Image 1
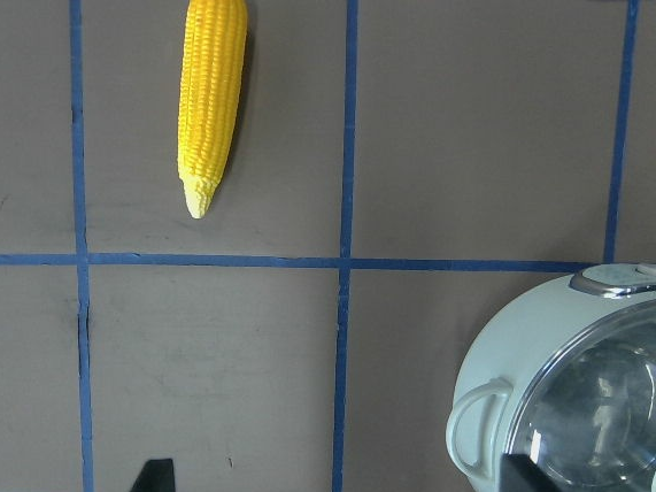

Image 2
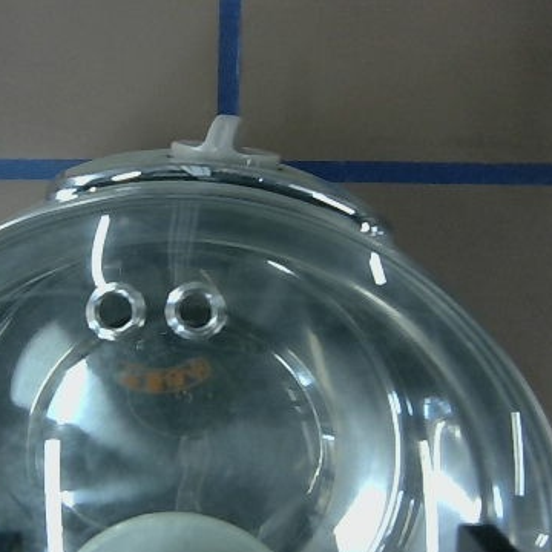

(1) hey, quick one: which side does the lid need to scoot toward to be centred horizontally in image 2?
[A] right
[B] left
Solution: [A] right
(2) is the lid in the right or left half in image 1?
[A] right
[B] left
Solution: [A] right
